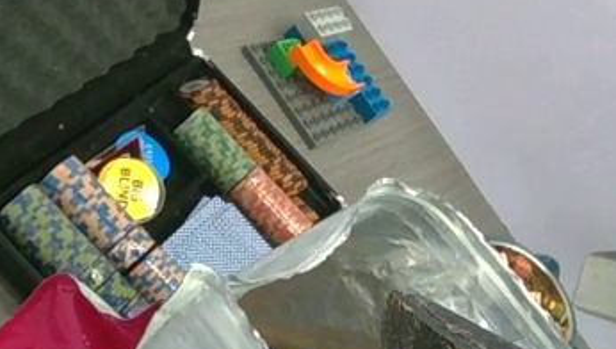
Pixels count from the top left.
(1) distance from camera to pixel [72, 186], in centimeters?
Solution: Looks like 51.5 centimeters.
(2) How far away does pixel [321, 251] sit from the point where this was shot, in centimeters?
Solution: It's roughly 27.1 centimeters from the lens.
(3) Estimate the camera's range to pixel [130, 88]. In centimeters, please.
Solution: About 61.5 centimeters.
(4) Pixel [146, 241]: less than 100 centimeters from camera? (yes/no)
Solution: yes
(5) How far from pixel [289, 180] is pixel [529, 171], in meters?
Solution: Approximately 0.391 meters.
